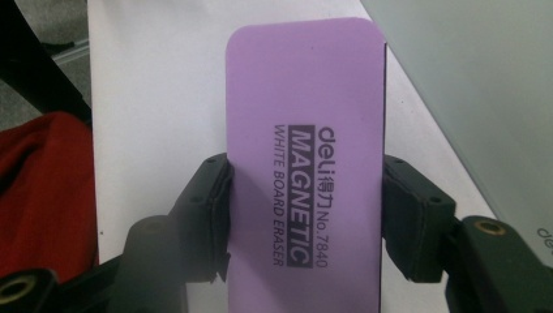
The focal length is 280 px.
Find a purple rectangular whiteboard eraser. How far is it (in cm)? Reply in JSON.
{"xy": [305, 76], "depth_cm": 8.4}
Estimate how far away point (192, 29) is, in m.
0.21
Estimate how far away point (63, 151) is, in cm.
28.1
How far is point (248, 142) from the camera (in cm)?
8.8
